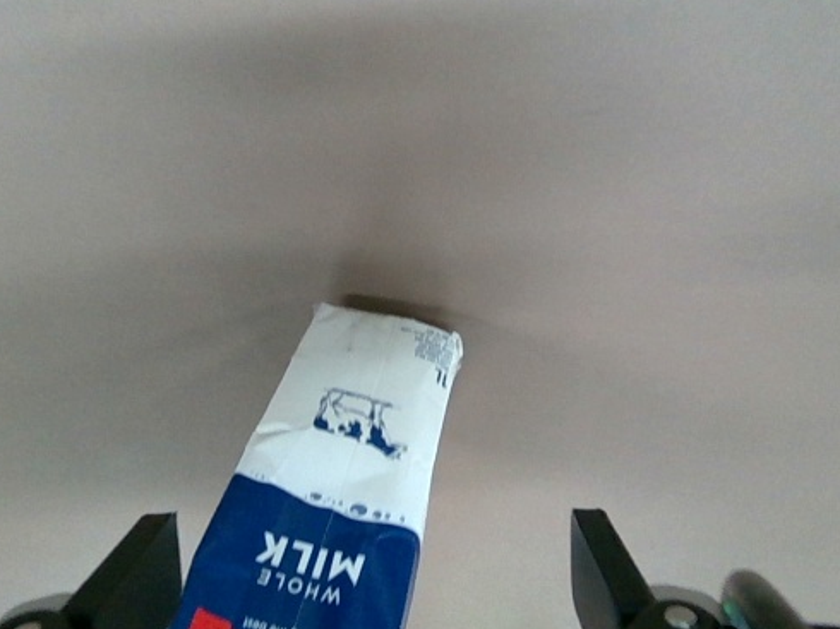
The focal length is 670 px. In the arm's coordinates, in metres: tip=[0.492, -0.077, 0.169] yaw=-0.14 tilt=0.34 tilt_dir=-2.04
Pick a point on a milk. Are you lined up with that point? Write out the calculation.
Milk: at (355, 451)
Where the gripper would land: (433, 252)
Error right in the image ≈ -0.015 m
Error up in the image ≈ -0.020 m
Image right, in the arm's axes = (cos(yaw), sin(yaw)) = (cos(-0.14), sin(-0.14)) = (0.990, -0.140)
Image up, in the arm's axes = (-sin(yaw), cos(yaw)) = (0.140, 0.990)
Move = error right × image right + error up × image up = -0.015 × (0.990, -0.140) + (-0.020) × (0.140, 0.990) = (-0.018, -0.018) m
New position = tip + move = (0.492, -0.077) + (-0.018, -0.018) = (0.474, -0.095) m
Distance to move = √((-0.018)² + (-0.018)²) = 0.025 m
Lined up (within 0.02 m)? 0.025 ≥ 0.02, so no
